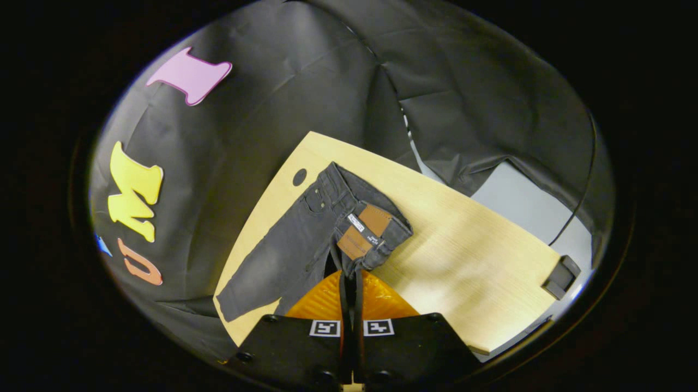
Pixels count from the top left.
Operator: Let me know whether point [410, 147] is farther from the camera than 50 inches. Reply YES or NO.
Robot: NO.
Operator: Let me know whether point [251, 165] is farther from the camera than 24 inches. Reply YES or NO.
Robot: NO.
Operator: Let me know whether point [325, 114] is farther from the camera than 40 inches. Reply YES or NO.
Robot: NO.
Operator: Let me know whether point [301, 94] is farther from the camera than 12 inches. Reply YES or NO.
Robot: YES.
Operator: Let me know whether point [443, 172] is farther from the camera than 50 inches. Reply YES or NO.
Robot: NO.
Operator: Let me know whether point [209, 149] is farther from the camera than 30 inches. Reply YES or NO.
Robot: NO.
